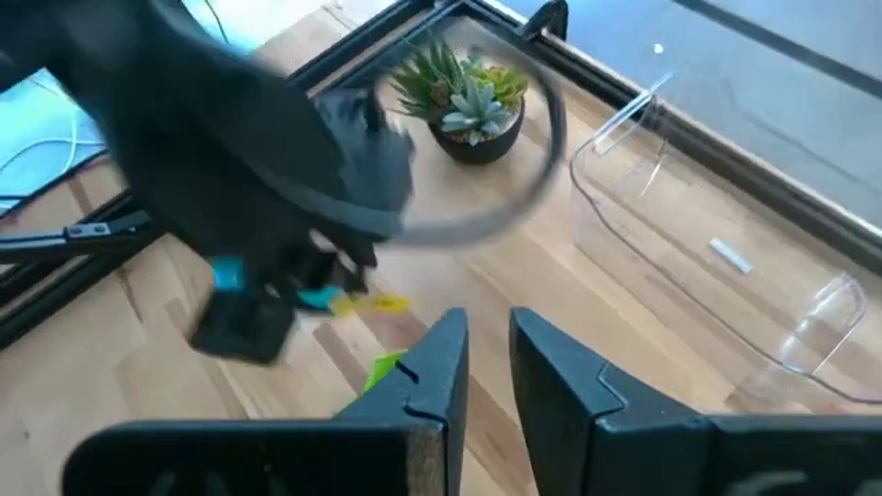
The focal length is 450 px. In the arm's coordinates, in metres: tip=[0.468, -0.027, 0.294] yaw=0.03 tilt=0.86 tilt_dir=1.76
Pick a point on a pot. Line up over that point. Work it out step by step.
Pot: pixel (483, 153)
Where the gripper would land: (525, 437)
Gap right in the picture ≈ -0.022 m
Gap up in the picture ≈ 0.267 m
Picture right, in the arm's axes = (cos(yaw), sin(yaw)) = (cos(0.03), sin(0.03)) = (1.000, 0.030)
Picture up, in the arm's axes = (-sin(yaw), cos(yaw)) = (-0.030, 1.000)
Move = gap right · picture right + gap up · picture up = -0.022 · (1.000, 0.030) + 0.267 · (-0.030, 1.000) = (-0.030, 0.266) m
Goal = tip + move = (0.468, -0.027) + (-0.030, 0.266) = (0.438, 0.239) m
Length of the move = √((-0.030)² + 0.266²) = 0.268 m
Lined up to begin with (within 0.02 m)? 0.268 ≥ 0.02, so no
